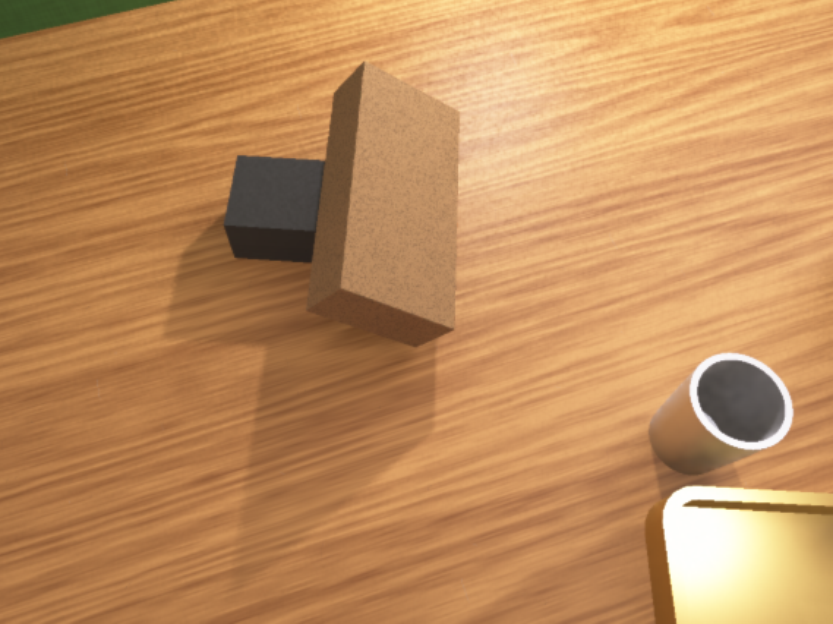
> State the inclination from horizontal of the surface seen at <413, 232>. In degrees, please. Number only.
34
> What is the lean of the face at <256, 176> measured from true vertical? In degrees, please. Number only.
90
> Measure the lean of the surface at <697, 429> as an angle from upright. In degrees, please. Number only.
0
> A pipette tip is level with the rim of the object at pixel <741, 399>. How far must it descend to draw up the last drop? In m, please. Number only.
0.07
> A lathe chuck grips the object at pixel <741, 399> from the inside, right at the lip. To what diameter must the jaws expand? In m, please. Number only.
0.05
